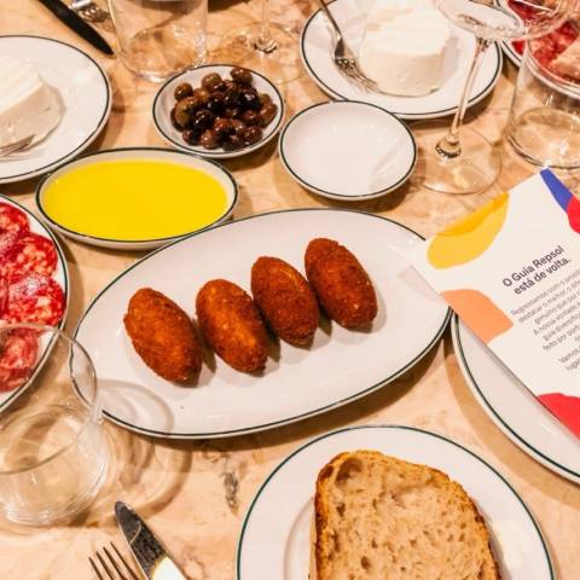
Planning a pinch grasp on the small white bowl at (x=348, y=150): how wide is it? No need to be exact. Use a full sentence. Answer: Edge to edge, the small white bowl at (x=348, y=150) spans 12 cm.
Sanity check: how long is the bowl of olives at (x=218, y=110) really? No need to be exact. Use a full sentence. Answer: The estimated length of the bowl of olives at (x=218, y=110) is 11 cm.
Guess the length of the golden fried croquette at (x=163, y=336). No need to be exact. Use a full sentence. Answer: The object referred to as the golden fried croquette at (x=163, y=336) is roughly 7 cm long.
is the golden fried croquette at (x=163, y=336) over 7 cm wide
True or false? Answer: false
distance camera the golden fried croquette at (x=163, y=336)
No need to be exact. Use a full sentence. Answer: Relative to the camera, the golden fried croquette at (x=163, y=336) sits at a depth of 80 cm.
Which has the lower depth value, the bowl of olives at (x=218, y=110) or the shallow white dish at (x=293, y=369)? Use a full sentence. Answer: Of the bowl of olives at (x=218, y=110) and the shallow white dish at (x=293, y=369), the one in front from the camera's view is the shallow white dish.
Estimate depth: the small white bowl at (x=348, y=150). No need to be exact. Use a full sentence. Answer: The camera is separated from the small white bowl at (x=348, y=150) by 97 cm.
